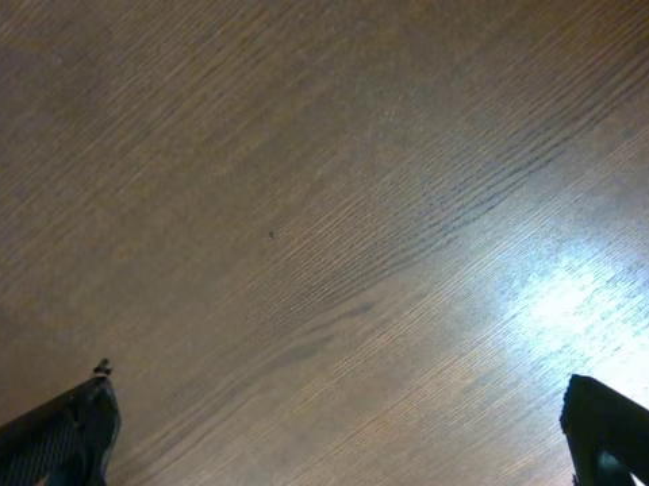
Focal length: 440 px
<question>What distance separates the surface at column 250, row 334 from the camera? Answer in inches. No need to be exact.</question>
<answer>12 inches</answer>
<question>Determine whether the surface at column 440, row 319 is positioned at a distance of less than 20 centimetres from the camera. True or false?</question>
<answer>false</answer>
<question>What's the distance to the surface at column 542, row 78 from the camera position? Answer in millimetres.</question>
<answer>280 millimetres</answer>
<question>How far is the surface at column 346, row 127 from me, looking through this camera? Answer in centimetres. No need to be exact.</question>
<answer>28 centimetres</answer>
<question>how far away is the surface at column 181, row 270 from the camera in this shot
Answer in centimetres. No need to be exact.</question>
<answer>30 centimetres</answer>
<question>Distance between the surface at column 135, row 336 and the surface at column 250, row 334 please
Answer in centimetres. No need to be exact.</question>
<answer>8 centimetres</answer>
